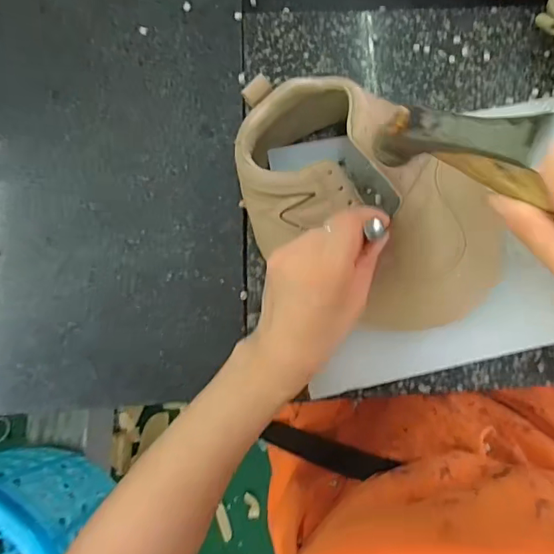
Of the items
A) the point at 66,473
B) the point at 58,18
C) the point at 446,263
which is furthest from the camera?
the point at 66,473

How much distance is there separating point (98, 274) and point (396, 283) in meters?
0.25

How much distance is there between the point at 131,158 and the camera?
1.376 ft

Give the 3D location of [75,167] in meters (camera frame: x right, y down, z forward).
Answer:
(-0.168, -0.099, 0.426)

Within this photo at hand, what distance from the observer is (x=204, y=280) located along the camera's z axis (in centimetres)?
40.6

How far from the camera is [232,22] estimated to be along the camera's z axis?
1.345 ft

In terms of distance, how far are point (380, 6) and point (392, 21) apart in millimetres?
29

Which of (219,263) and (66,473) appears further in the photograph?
(66,473)

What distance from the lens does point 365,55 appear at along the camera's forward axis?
1.278ft

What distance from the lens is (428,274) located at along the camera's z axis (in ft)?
1.11

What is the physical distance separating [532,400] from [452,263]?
8.08 inches

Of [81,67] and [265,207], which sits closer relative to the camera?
[265,207]

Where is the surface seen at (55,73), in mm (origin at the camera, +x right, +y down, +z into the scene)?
(-195, -187, 433)

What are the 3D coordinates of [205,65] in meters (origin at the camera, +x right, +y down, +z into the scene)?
(-0.064, -0.195, 0.413)

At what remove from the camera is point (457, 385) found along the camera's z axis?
14.51 inches

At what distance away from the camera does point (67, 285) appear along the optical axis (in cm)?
42.1

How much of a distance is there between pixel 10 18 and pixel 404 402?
508 millimetres

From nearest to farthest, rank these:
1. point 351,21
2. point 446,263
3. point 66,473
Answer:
point 446,263 → point 351,21 → point 66,473

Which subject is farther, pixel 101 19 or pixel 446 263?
pixel 101 19

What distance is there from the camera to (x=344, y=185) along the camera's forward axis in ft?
1.13

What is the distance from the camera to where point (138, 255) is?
415 millimetres

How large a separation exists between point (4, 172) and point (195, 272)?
0.18 meters

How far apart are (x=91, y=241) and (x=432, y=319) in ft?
0.94
